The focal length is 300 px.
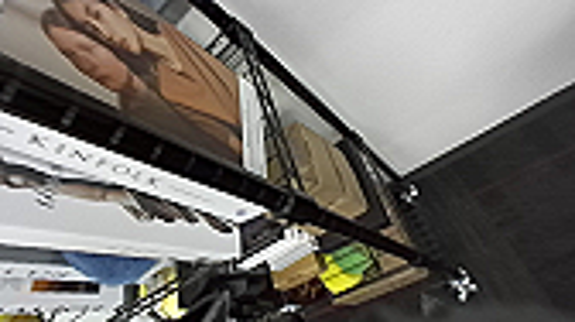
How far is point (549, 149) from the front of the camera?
2.953 feet

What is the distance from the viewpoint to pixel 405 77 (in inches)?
26.06

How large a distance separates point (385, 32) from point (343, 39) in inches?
3.18

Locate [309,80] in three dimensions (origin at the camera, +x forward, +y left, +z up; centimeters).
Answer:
(59.8, -6.1, 16.6)

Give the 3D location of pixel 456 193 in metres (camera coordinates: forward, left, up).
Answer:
(1.015, -0.605, -0.102)

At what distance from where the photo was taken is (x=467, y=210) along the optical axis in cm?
97.9

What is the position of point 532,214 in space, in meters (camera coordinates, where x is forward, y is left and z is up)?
(0.875, -0.746, -0.149)

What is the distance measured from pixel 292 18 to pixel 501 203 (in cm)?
88.3

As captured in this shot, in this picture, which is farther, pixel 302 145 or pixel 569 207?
pixel 569 207

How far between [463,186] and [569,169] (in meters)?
0.27

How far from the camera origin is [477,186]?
0.99m

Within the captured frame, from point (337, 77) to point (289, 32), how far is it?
0.15 metres

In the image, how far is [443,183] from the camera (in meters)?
1.05

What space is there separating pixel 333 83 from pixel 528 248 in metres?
0.77

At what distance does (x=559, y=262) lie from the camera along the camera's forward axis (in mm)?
806

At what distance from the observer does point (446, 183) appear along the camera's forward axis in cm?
104.7

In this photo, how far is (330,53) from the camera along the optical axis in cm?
55.6

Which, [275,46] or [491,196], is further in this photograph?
[491,196]

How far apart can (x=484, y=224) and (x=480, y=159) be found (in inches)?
8.67

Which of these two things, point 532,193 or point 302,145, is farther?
point 532,193

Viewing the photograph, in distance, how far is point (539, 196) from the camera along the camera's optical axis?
878 millimetres
